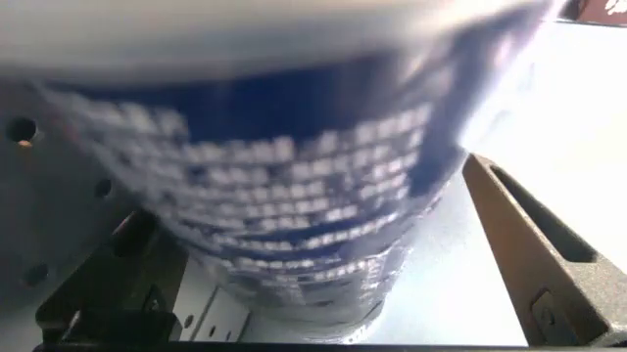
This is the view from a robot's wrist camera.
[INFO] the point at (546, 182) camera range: 225 mm
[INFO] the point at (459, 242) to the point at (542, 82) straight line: 183 mm
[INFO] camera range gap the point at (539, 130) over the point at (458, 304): 66 mm
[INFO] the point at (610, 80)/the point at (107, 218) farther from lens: the point at (610, 80)
